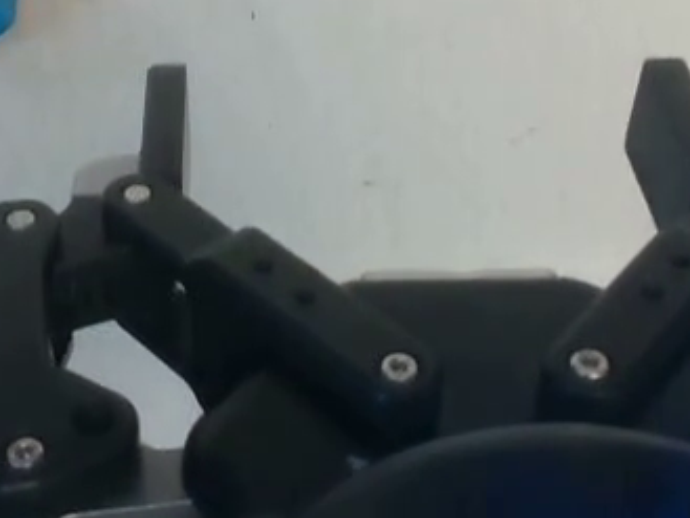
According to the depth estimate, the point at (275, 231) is 60.0 cm from the camera.
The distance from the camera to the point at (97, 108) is 54.3 cm.
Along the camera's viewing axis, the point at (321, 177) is 58.3 cm out.
